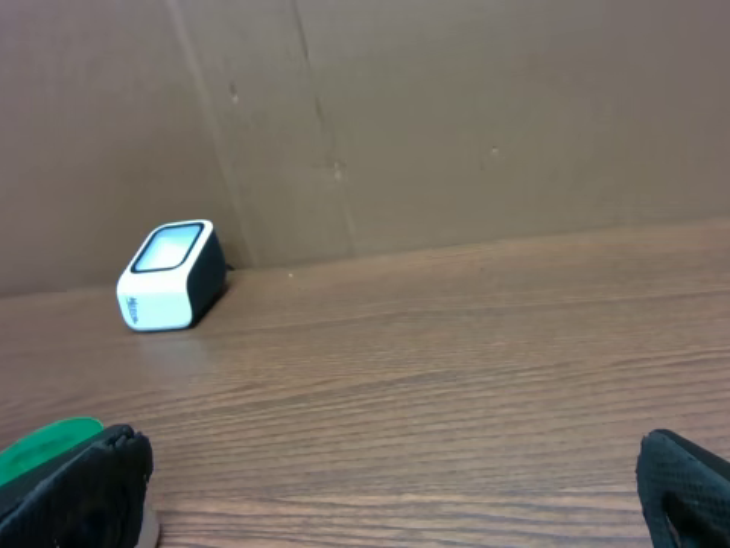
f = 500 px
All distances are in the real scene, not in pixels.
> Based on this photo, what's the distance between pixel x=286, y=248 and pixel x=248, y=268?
6.4 centimetres
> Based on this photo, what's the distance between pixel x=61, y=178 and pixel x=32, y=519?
76.0 centimetres
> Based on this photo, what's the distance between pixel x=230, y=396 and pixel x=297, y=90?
35.3 centimetres
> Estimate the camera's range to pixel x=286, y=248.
68.1 centimetres
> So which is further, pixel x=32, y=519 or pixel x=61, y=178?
pixel x=61, y=178
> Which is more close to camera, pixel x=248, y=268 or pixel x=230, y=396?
pixel x=230, y=396
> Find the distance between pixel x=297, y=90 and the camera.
58.3 centimetres
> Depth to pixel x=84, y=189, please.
70.9 centimetres
